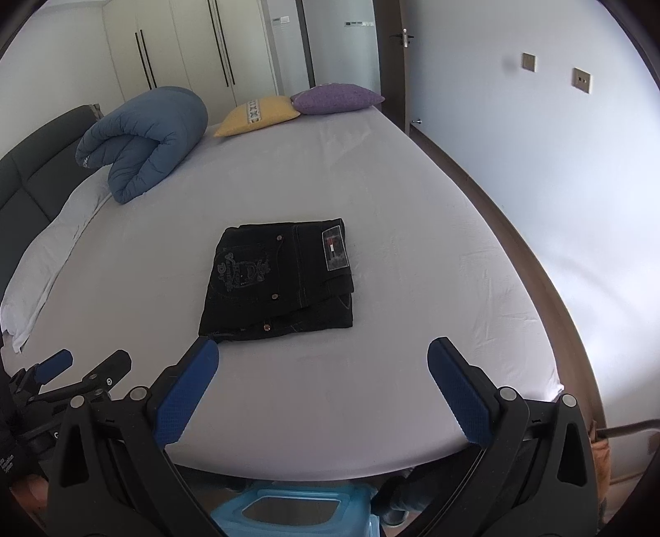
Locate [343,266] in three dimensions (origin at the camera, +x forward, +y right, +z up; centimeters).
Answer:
(39.8, 2.1, 0.3)

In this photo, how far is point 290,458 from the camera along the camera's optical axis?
0.25 m

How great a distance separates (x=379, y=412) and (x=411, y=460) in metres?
0.08

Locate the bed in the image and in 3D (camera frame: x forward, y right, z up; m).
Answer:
(412, 248), at (0.436, 0.148, 0.036)

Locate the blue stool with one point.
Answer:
[288,513]

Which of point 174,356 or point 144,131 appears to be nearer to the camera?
point 174,356

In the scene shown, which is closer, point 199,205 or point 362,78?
point 199,205

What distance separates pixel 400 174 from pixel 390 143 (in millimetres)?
195

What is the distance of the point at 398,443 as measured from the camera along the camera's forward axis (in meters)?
0.25

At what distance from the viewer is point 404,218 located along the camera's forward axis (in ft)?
1.59

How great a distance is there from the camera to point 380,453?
0.25 metres

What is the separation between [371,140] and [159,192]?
0.78m

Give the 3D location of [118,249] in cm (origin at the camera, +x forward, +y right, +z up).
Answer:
(58.0, -65.3, 6.1)

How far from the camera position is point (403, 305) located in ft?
1.22

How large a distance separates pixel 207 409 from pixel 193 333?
14.0 cm

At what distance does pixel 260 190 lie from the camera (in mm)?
631

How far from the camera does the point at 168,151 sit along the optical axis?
2.535 ft

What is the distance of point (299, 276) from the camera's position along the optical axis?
409 mm

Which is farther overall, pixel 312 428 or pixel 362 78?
pixel 362 78
